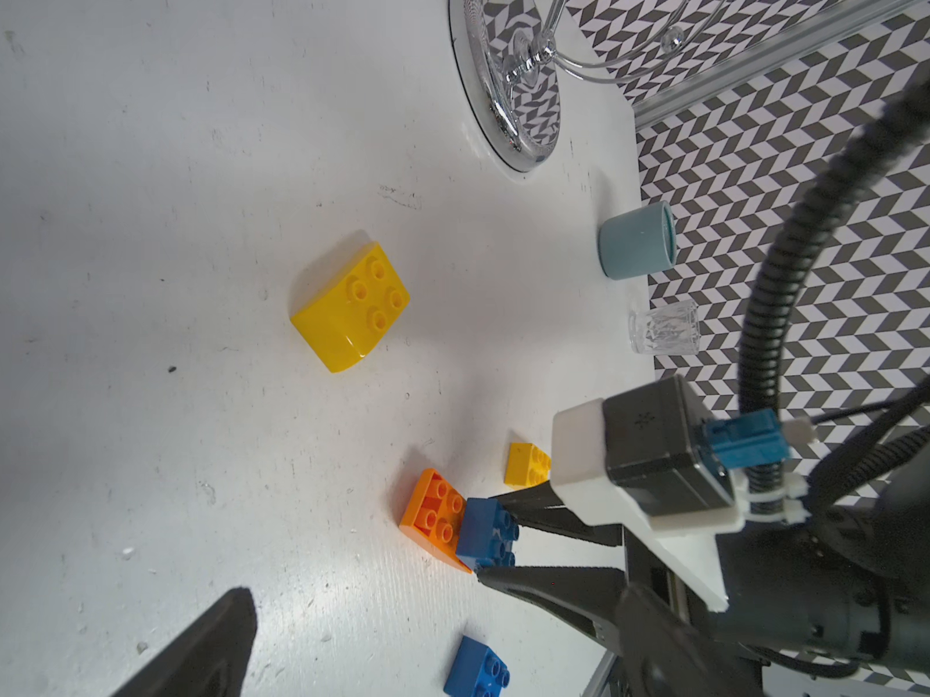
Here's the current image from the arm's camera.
Prompt: In a horizontally flipped copy of this photo, which side would the blue connector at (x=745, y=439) be on compared with the orange oblong brick at (x=435, y=509), right or left? Answer in JSON.
Response: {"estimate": "left"}

Prompt: Reading the image from left to right, which do you come to first, the orange oblong brick at (x=435, y=509) or the blue connector? Answer in JSON.
Response: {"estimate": "the orange oblong brick"}

Prompt: Would the blue connector slide through a gap that the small blue brick at (x=489, y=528) only barely fits through? Answer in JSON.
Response: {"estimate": "yes"}

